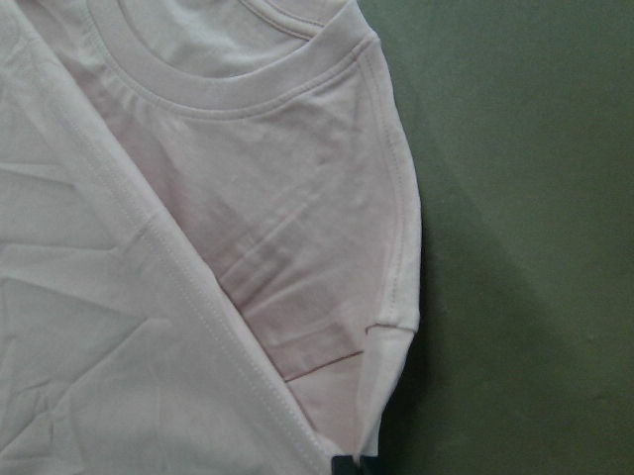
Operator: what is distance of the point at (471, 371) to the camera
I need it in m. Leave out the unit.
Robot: 0.189
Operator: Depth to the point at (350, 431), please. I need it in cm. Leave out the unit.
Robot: 19.2
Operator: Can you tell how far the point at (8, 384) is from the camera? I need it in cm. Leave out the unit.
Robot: 22.9
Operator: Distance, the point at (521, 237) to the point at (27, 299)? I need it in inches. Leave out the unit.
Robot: 9.3
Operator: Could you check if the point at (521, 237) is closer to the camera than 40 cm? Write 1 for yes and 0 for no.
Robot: 1
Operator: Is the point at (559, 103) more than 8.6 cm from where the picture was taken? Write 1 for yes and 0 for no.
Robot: 1
